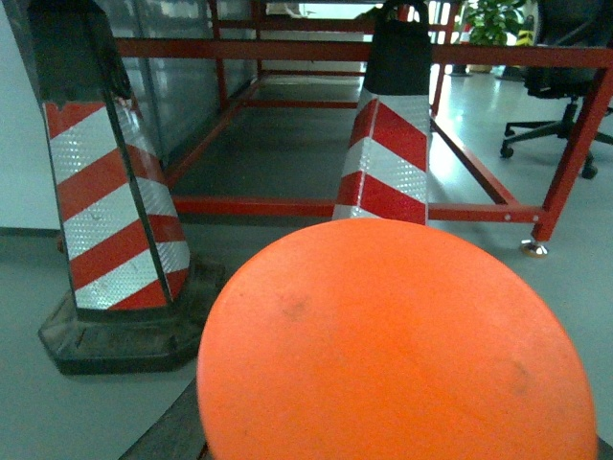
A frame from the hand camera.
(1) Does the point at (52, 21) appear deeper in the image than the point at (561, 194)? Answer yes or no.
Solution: No.
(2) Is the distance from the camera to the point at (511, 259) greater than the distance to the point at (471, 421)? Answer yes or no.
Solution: Yes.
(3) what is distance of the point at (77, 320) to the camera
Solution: 79.5 cm.
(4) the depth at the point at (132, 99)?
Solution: 69.4 cm.
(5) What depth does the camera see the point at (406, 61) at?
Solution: 64.4 cm.
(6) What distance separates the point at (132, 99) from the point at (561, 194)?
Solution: 108.8 cm.
